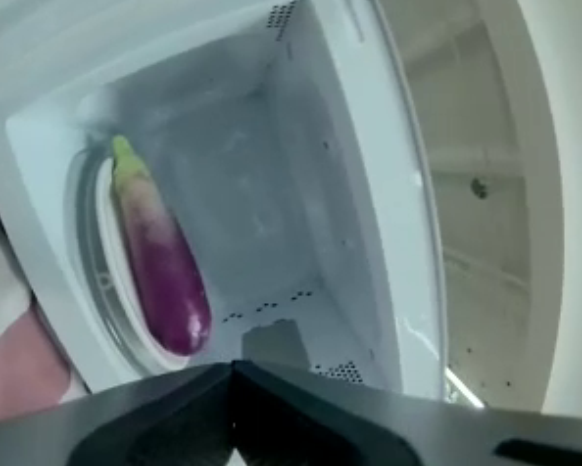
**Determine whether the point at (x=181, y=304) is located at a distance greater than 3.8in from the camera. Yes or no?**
yes

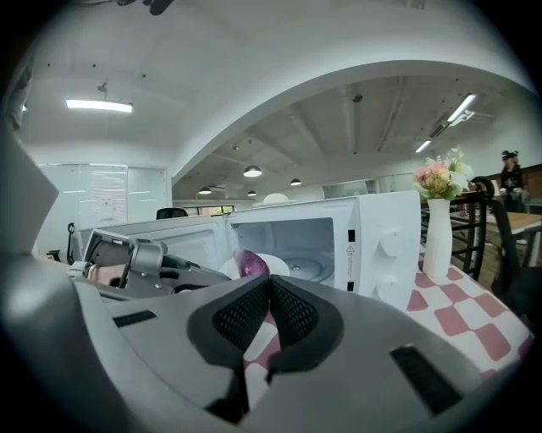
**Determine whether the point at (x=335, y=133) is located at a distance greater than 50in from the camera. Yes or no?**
yes

